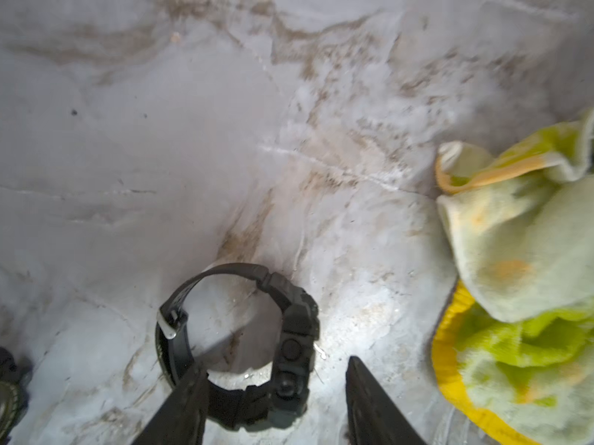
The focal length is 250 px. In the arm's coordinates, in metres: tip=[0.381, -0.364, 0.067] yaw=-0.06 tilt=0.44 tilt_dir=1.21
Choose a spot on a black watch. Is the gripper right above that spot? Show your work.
Black watch: at (291, 346)
Going straight down, the gripper lands at: (270, 367)
Error right in the picture ≈ 0.009 m
Error up in the picture ≈ 0.008 m
Picture right, in the arm's axes = (cos(yaw), sin(yaw)) = (cos(-0.06), sin(-0.06)) = (0.998, -0.060)
Picture up, in the arm's axes = (-sin(yaw), cos(yaw)) = (0.060, 0.998)
Move = error right × picture right + error up × picture up = 0.009 × (0.998, -0.060) + 0.008 × (0.060, 0.998) = (0.009, 0.007) m
Target = tip + move = (0.381, -0.364) + (0.009, 0.007) = (0.390, -0.357) m
Length of the move = √(0.009² + 0.007²) = 0.011 m
Lined up (within 0.02 m)? 0.011 < 0.02, so yes
